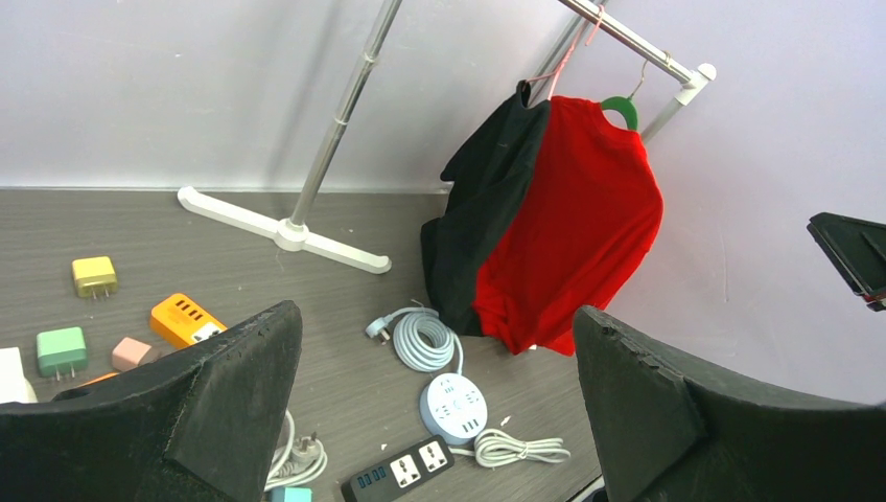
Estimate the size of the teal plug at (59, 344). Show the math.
Actual size ≈ 5.0 cm
Opposite edges: (57, 329), (64, 373)
Apparent size = √((64 − 57)² + (373 − 329)²) = 45 px
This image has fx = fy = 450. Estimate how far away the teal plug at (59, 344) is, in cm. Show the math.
Depth = focal length × actual size ÷ apparent size = 450 × 5.0 ÷ 45 = 50.0 cm
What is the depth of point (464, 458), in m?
0.689
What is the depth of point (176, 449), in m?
0.078
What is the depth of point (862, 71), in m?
0.638
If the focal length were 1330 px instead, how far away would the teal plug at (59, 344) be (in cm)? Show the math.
Depth = focal length × actual size ÷ apparent size = 1330 × 5.0 ÷ 45 = 147.8 cm
